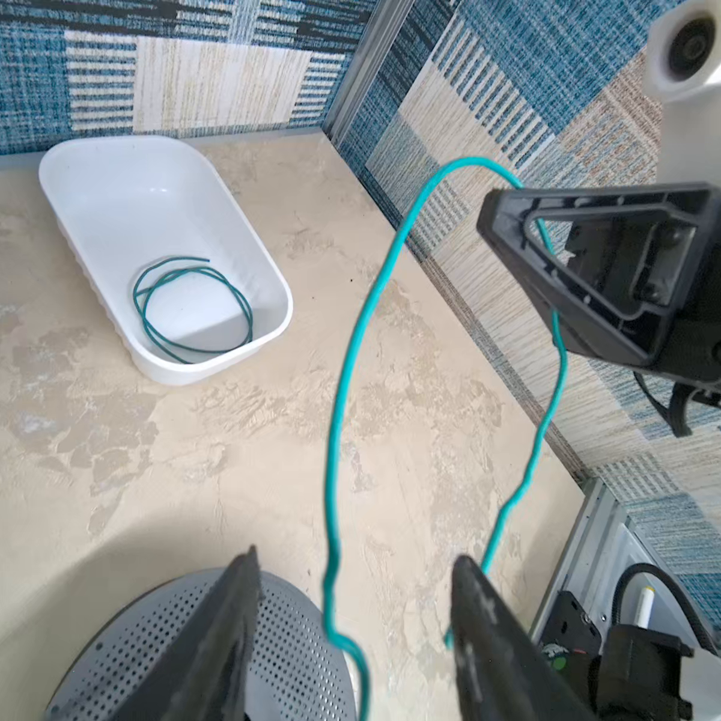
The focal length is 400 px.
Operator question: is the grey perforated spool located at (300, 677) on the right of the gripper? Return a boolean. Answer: False
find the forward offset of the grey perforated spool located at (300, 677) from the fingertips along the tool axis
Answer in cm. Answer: 9.6 cm.
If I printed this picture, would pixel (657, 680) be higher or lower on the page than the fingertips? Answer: Lower.
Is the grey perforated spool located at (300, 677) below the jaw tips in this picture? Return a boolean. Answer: True.
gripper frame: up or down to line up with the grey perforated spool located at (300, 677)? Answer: Down.
